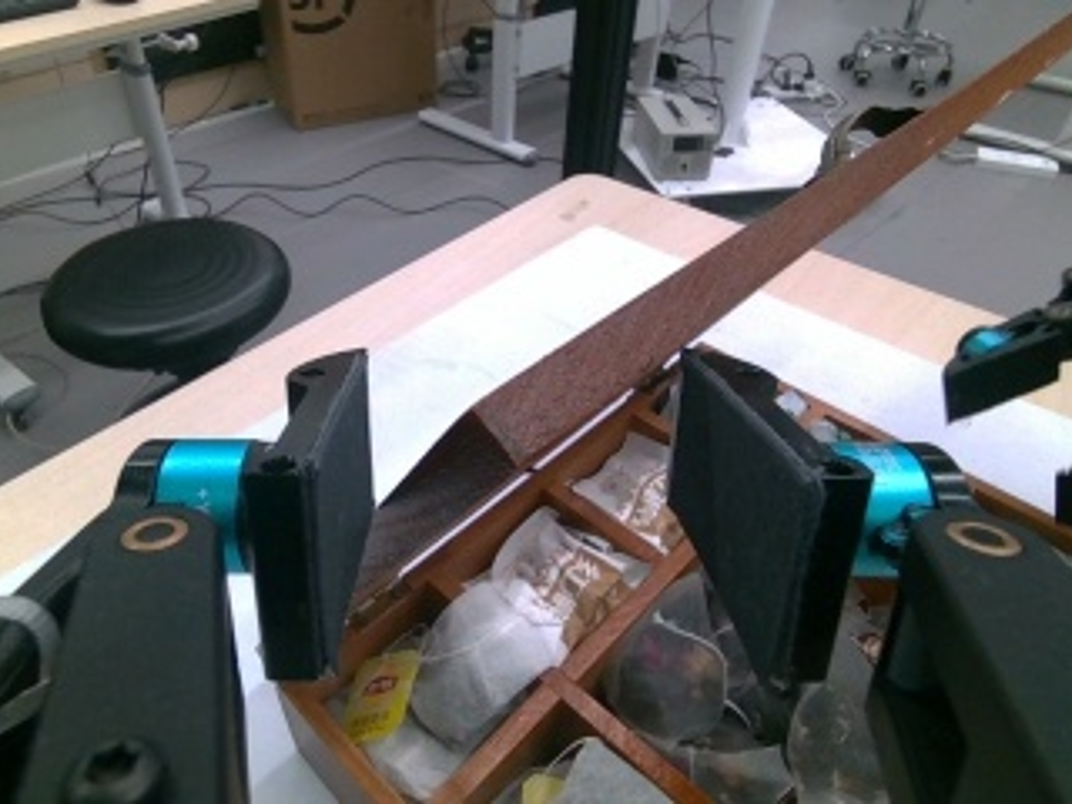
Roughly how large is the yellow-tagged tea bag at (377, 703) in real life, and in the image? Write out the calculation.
Physical size ≈ 2.8 cm
Edges: (367, 740), (392, 653)
Size in pixels = sqrt((392 - 367)^2 + (740 - 653)^2) = 91 px
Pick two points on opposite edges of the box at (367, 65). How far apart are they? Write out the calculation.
Physical size ≈ 54.9 cm
Edges: (269, 65), (433, 65)
Size in pixels = 433 - 269 = 164 px
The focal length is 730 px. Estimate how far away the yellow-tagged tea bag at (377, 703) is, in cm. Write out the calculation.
Depth = focal length * physical size / size in pixels = 730 * 2.8 / 91 = 22.5 cm
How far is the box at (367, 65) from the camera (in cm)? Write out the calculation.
Depth = focal length * physical size / size in pixels = 730 * 54.9 / 164 = 244.4 cm
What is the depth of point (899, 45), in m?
2.636
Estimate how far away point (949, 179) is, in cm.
207.9
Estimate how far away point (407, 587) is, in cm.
25.8
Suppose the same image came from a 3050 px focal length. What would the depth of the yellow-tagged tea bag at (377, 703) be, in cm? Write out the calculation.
Depth = focal length * physical size / size in pixels = 3050 * 2.8 / 91 = 93.8 cm
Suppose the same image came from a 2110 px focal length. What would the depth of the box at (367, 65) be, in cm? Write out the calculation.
Depth = focal length * physical size / size in pixels = 2110 * 54.9 / 164 = 706.3 cm
